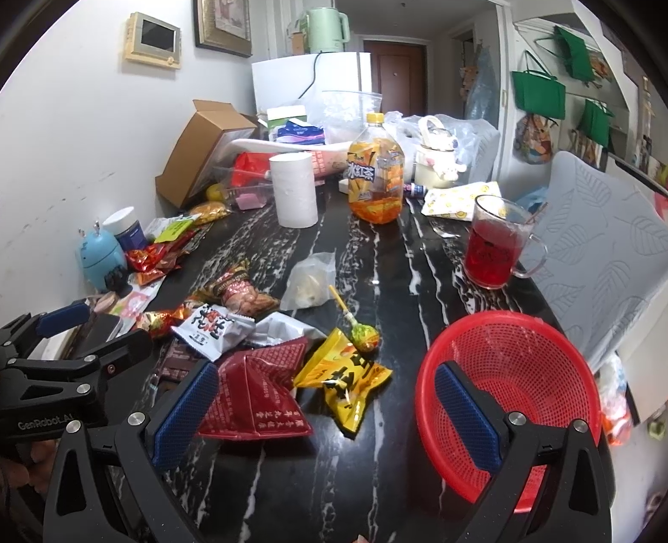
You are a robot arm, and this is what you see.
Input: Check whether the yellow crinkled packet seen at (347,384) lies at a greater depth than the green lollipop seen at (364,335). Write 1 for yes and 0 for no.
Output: 0
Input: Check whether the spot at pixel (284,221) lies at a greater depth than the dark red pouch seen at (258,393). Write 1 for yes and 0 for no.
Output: 1
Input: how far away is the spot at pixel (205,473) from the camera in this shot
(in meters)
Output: 0.15 m
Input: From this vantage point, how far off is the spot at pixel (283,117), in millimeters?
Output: 701 mm
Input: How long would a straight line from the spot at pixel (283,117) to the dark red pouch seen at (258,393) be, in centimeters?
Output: 78 cm
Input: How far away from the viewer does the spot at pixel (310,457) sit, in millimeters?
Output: 171 mm
